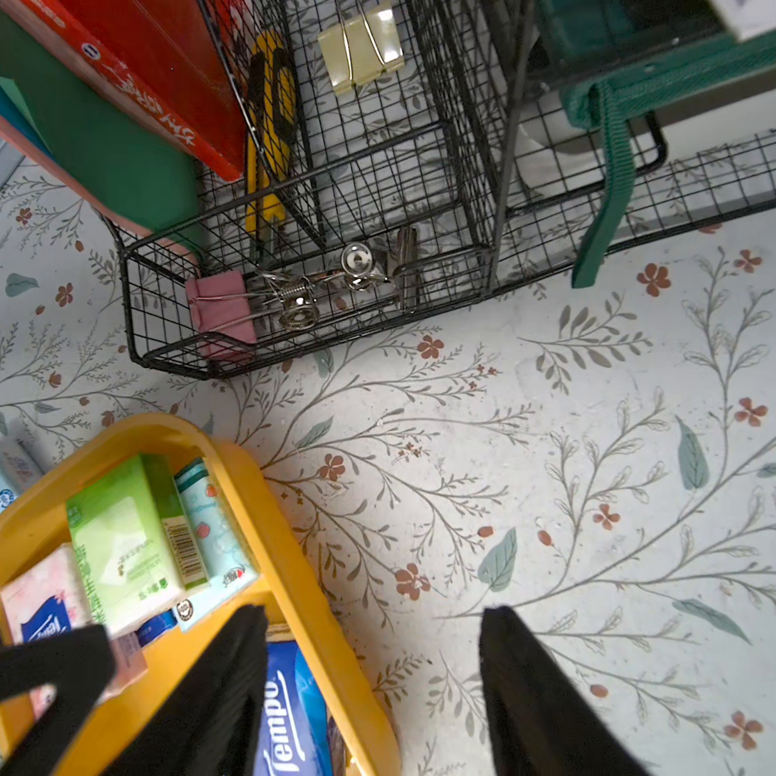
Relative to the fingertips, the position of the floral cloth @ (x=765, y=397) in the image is higher.
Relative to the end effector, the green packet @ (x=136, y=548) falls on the left.
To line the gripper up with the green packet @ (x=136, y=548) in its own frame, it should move 126 millimetres to the left and 85 millimetres down.
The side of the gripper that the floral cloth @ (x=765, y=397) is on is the right.
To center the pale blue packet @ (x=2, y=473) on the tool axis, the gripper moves 257 millimetres to the left and 98 millimetres down.
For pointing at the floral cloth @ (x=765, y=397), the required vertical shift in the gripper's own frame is down.
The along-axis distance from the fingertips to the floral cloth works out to 141 millimetres.
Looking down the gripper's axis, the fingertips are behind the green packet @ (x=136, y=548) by 101 millimetres.
